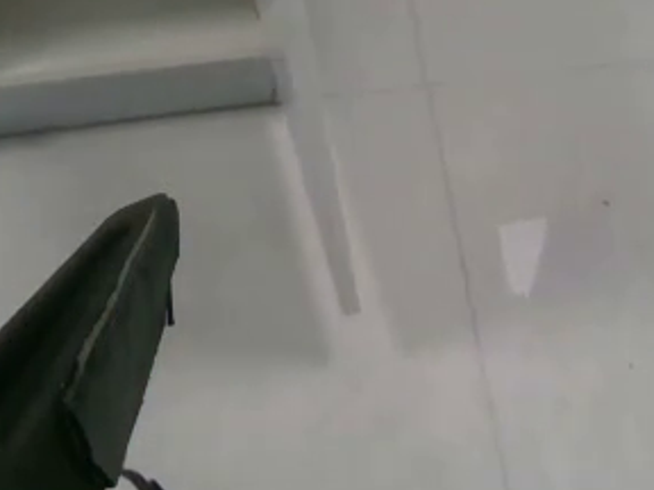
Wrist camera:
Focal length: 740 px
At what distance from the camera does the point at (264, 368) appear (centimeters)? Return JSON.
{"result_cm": 81.9}
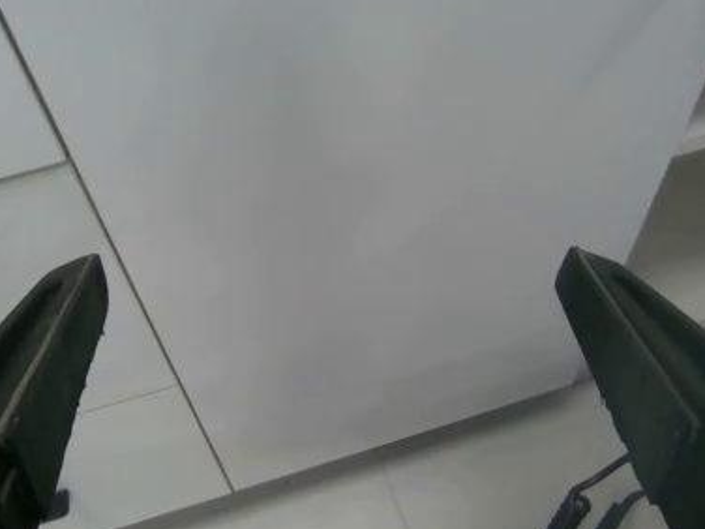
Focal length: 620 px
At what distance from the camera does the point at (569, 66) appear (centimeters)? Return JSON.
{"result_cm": 38.8}
